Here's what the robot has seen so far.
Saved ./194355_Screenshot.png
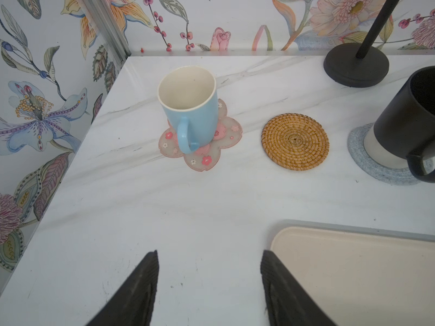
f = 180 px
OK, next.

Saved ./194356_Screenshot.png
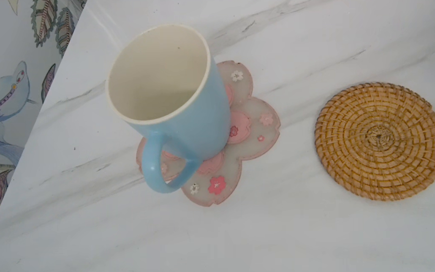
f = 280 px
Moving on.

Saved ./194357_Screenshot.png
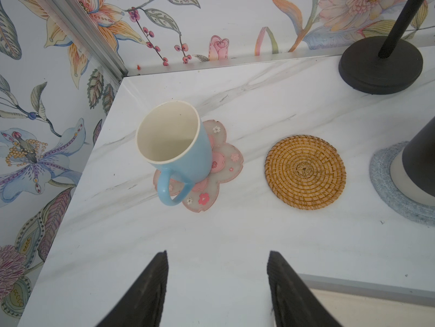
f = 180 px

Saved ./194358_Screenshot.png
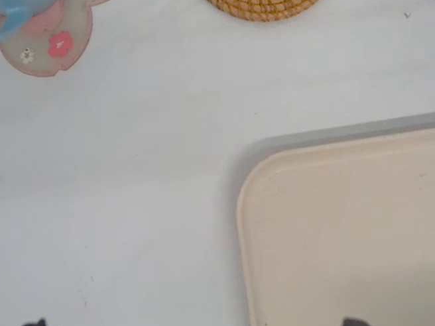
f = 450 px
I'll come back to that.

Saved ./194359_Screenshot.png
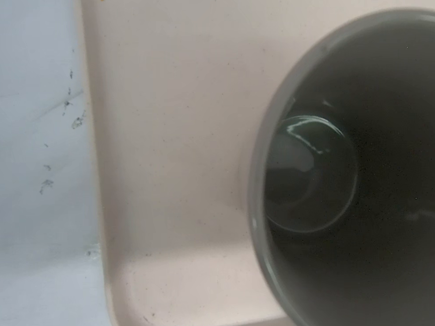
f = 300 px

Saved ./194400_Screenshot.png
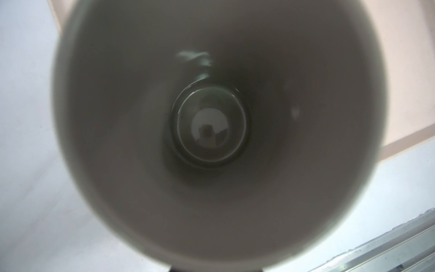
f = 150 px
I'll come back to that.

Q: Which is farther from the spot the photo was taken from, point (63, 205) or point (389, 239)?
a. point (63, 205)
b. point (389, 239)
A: b
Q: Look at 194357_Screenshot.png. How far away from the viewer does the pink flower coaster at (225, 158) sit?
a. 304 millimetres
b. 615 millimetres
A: a
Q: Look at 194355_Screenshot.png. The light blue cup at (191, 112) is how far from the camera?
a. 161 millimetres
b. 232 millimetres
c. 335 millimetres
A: b
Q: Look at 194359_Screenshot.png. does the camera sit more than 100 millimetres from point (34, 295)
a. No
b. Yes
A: b
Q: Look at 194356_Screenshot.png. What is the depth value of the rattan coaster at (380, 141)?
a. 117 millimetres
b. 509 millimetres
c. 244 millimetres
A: c
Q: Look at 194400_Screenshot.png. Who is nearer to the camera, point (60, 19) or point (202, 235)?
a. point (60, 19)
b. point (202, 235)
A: b
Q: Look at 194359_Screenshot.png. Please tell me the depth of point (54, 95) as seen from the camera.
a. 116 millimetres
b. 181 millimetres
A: b
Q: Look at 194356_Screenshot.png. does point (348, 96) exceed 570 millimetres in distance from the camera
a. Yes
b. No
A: b
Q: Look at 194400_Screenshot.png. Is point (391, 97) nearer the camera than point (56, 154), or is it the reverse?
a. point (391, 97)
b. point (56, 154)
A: b
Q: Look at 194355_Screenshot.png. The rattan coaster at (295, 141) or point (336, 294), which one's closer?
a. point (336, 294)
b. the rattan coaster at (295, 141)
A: a
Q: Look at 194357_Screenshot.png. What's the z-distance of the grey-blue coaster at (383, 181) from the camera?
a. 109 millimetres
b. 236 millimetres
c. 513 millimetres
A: b
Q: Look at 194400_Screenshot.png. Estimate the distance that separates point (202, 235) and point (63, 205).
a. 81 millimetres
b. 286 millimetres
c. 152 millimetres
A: c
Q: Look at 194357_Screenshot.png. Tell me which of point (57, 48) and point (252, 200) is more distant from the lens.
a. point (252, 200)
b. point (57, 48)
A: b
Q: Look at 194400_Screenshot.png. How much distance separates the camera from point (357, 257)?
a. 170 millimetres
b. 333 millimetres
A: a
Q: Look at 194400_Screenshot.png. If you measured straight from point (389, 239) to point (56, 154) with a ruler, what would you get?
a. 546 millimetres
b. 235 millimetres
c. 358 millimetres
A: c
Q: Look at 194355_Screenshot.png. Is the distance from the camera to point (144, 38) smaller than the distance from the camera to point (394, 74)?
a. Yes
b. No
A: b
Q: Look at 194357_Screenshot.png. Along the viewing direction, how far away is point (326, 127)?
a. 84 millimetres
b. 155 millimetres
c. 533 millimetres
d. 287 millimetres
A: d
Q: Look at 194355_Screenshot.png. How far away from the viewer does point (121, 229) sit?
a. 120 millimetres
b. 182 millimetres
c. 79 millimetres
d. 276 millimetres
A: d
